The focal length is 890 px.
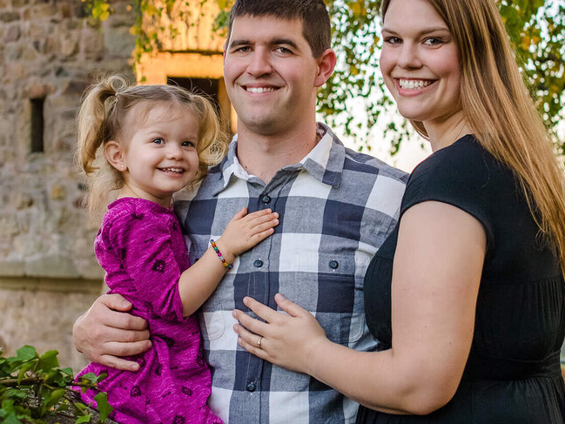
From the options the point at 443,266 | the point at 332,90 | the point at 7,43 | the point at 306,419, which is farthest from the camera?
the point at 7,43

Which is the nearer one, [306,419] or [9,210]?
[306,419]

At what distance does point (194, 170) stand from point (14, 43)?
6474 mm

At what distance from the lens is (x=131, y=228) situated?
2109 millimetres

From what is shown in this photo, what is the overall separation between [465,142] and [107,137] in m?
0.97

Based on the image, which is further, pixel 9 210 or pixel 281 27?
pixel 9 210

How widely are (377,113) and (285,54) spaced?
3.33m

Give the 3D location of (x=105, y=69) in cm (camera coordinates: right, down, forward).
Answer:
(-155, -125, 777)

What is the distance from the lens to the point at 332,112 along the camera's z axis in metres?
5.14

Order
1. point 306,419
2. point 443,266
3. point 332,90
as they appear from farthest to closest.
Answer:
point 332,90, point 306,419, point 443,266

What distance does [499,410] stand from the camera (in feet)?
5.81

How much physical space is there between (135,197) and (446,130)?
0.80 m

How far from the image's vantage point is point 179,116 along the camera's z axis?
7.24 ft

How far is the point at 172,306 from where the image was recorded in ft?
6.79

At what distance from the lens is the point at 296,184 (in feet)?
7.21

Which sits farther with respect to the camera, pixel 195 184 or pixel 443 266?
pixel 195 184

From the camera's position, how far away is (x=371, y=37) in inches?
192

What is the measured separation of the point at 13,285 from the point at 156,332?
6757 mm

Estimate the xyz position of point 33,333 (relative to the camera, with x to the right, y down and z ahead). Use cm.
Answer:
(-230, 112, 831)

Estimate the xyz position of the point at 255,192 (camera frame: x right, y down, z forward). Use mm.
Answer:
(-68, -49, 2241)

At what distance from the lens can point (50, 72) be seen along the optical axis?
8.02 m

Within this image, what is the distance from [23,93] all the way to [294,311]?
674cm

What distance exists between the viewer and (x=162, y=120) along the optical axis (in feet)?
7.20
